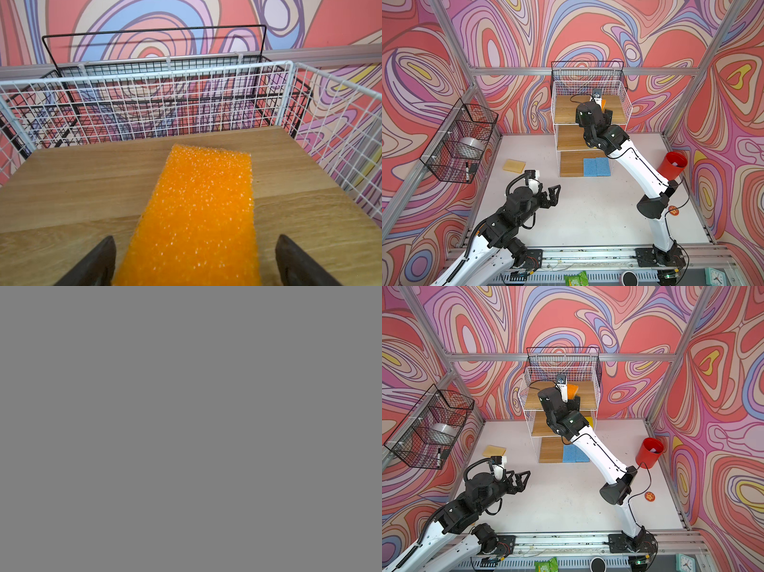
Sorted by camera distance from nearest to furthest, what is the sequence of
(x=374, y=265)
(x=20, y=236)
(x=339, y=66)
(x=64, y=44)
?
(x=374, y=265)
(x=20, y=236)
(x=64, y=44)
(x=339, y=66)

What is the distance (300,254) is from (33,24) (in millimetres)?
458

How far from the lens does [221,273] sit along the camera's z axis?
0.268ft

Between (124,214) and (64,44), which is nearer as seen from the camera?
(124,214)

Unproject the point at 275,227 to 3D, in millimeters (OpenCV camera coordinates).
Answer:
(59, 55, 118)

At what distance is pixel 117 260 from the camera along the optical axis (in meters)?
0.10

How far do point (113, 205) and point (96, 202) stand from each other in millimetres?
15

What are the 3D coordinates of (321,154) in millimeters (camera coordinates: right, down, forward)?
(423, 37, 555)

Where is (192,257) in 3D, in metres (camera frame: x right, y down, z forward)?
(0.001, 0.055, 0.087)

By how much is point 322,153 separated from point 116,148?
0.62 m

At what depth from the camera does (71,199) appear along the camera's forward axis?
14.2 centimetres

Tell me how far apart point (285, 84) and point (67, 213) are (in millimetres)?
237

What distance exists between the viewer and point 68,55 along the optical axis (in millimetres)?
335

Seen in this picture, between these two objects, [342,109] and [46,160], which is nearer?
[46,160]

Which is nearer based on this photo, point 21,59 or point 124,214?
point 124,214

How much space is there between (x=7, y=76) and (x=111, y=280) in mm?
389

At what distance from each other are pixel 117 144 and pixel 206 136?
0.10m

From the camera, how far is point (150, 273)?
0.08m

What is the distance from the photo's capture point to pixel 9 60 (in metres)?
0.33

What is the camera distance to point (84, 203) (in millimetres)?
139

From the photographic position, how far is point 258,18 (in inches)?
13.32

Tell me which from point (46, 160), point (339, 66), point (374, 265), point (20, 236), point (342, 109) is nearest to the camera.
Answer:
point (374, 265)

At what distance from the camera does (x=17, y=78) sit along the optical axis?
1.012 ft
